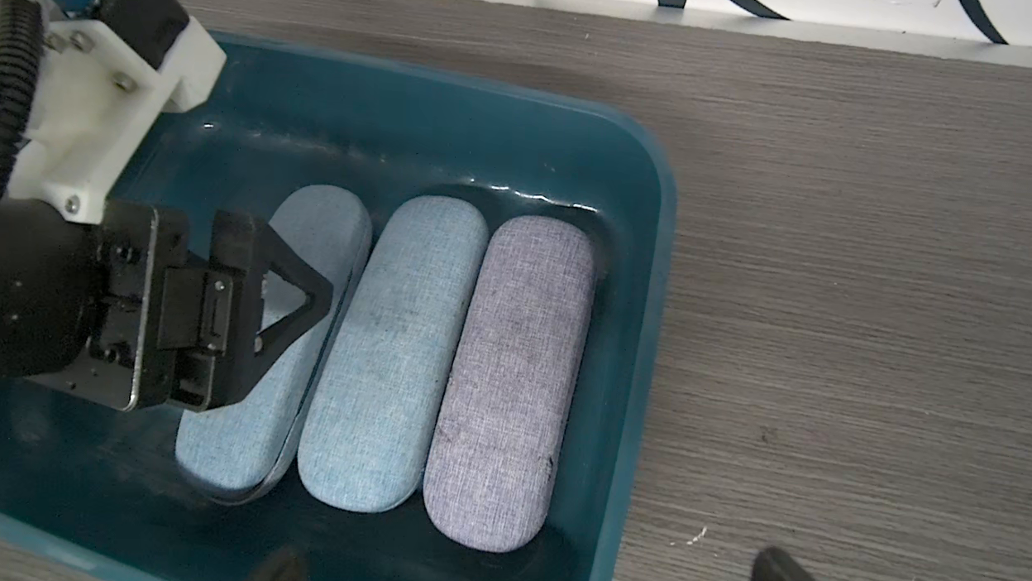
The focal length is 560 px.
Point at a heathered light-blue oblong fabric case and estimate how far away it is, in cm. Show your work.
Pixel: (379, 385)
Endpoints: (335, 336), (449, 367)
Size in the image = sqrt((449 - 335)**2 + (367 - 336)**2) = 118 px
Actual size ~ 6.0 cm
Depth = focal length * actual size / size in the image = 560 * 6.0 / 118 = 28.5 cm
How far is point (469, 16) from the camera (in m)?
0.426
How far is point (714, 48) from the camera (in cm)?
39.5
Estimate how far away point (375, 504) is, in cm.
24.9
